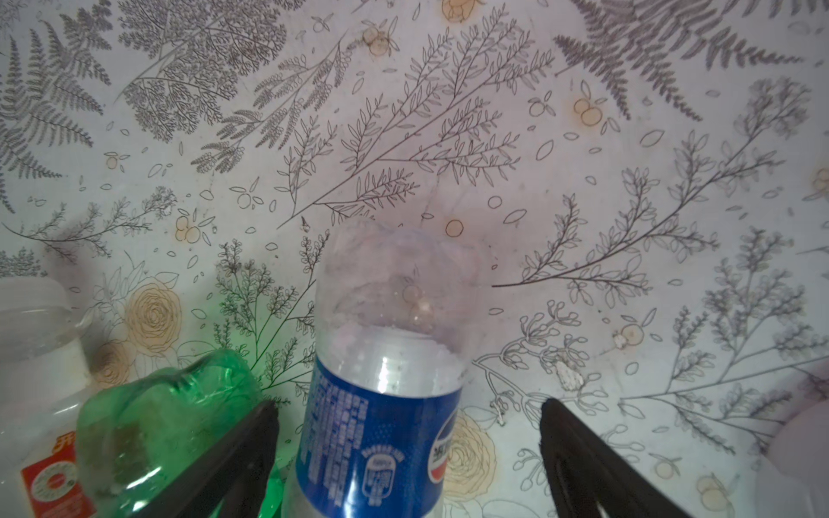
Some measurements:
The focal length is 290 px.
- Distance, please: fingertips to the blue label. Report lengths in metres. Just the number.
= 0.015
- Figure out the distance from the fingertips to the green bottle. Report lengths in metres. Just the number.
= 0.100
